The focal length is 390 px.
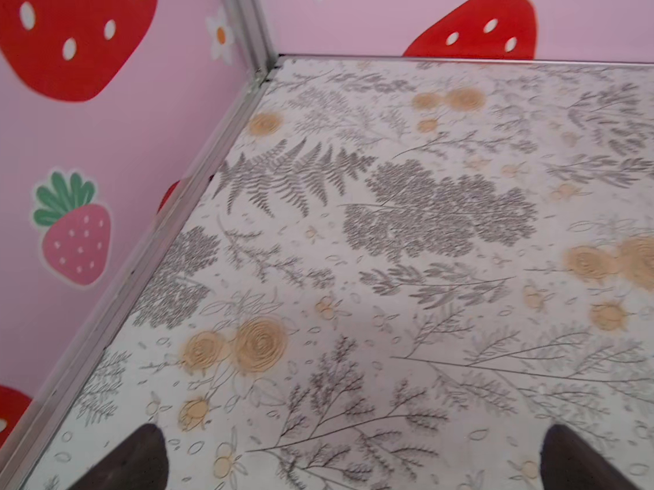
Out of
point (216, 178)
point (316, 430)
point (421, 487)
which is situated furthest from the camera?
point (216, 178)

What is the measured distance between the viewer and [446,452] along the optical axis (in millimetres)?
217

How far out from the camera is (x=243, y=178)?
14.98 inches

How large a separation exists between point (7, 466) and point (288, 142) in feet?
1.006

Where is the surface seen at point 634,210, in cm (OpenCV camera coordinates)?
(23.0, -2.4, 26.9)

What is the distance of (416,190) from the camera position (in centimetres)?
32.4

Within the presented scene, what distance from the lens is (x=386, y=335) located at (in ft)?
0.855

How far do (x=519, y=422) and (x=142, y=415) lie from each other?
23.2 centimetres

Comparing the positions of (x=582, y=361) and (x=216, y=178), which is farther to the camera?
(x=216, y=178)

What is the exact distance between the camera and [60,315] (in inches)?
13.25

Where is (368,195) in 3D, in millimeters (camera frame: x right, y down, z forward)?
(37, -40, 332)

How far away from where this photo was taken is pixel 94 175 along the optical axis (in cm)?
35.2

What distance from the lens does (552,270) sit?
0.259 m

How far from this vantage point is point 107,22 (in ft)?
1.114

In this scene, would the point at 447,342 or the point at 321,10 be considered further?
the point at 321,10

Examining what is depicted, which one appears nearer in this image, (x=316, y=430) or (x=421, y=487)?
(x=421, y=487)

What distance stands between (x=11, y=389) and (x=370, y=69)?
0.425m

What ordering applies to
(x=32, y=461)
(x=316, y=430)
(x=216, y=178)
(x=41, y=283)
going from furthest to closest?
(x=216, y=178) > (x=41, y=283) > (x=32, y=461) > (x=316, y=430)

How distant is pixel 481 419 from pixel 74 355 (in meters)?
0.289

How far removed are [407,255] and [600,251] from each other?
136 millimetres

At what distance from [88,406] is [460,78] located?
0.422 metres

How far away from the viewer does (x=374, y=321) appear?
0.881 ft

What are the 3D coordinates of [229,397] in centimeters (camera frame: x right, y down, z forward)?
(-6.1, 9.0, 26.2)
